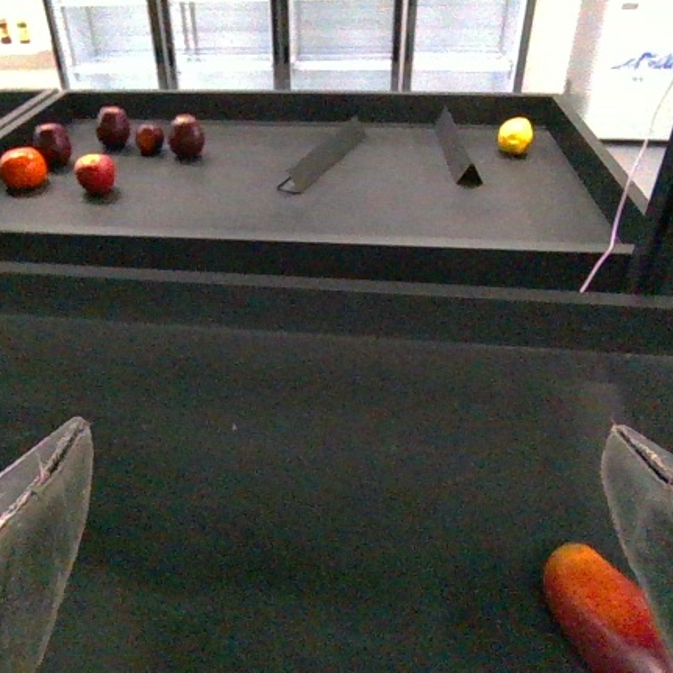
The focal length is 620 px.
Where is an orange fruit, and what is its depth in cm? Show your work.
Position in the image: (24, 170)
Opposite edges: (1, 177), (45, 162)
Span in pixels = √((45 - 1)² + (177 - 162)²) = 46 px
Physical span ≈ 8.1 cm
Distance = focal length × physical span / span in pixels = 620 × 8.1 / 46 = 109.2 cm
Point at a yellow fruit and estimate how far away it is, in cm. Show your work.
Position in the image: (514, 135)
Opposite edges: (515, 117), (515, 156)
Span in pixels = 156 - 117 = 39 px
Physical span ≈ 7.8 cm
Distance = focal length × physical span / span in pixels = 620 × 7.8 / 39 = 124.0 cm
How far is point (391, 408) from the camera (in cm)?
66.3
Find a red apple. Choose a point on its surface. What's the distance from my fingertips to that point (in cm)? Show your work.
Where the fingertips would meet: at (344, 445), depth ≈ 10.0 cm
Red apple: at (94, 174), depth ≈ 108.0 cm
Ahead = object depth - fingertip depth = 108.0 - 10.0 = 98.0 cm
Right of the fingertips ≈ -35.8 cm
Down from the fingertips ≈ -25.2 cm
Total distance = √(ahead² + right² + down²) = √(98.0² + (-35.8)² + (-25.2)²) = 107.3 cm
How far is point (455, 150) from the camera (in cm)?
117.4
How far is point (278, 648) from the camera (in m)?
0.457
